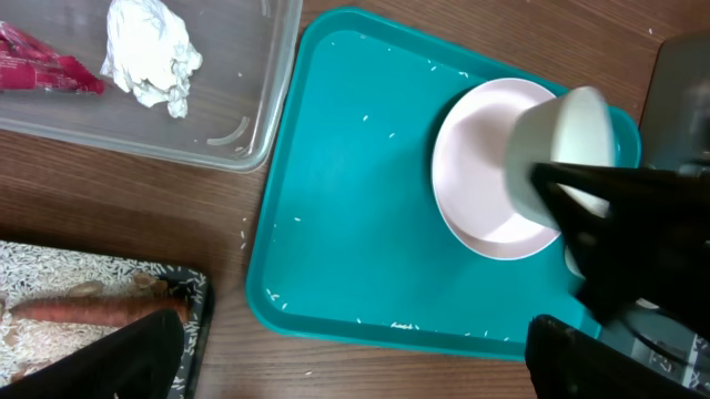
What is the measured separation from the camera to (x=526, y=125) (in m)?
0.28

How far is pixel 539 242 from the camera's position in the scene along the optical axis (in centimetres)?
39.5

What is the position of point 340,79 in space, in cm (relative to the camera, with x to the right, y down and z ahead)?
(-1.5, -11.3, 33.5)

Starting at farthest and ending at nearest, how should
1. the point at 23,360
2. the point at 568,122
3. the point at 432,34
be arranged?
the point at 432,34
the point at 23,360
the point at 568,122

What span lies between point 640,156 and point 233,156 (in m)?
0.46

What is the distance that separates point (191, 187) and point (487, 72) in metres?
0.31

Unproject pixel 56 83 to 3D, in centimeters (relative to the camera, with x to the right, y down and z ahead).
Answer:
(-21.1, -8.2, 25.0)

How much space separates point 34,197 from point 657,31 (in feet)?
2.22

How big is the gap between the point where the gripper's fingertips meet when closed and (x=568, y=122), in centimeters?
23.5

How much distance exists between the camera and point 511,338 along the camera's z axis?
408 millimetres

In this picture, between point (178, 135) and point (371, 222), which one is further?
point (371, 222)

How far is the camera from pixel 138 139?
0.29 meters

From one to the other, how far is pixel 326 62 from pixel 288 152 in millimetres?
90

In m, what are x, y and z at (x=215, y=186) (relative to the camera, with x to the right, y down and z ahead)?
(-0.123, -0.012, 0.315)

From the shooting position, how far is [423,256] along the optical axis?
0.37 m

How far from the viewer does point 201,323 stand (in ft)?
1.01

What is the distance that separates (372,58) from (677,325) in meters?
0.40

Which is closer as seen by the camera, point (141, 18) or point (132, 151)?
point (141, 18)

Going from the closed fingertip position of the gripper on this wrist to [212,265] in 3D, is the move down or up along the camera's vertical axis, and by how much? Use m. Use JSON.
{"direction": "down", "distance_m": 0.024}

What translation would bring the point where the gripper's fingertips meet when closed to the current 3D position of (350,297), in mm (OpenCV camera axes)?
(-5, 61, 258)

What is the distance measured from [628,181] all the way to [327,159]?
227 millimetres

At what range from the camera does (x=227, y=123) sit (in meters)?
0.31

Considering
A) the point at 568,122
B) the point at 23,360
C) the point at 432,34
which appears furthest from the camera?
the point at 432,34

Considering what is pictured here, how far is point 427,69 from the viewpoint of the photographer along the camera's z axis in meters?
0.36

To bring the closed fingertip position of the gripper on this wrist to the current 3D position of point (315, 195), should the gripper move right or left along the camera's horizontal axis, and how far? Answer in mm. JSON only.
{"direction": "left", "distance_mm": 37}

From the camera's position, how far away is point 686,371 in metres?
0.35

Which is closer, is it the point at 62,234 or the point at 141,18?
the point at 141,18
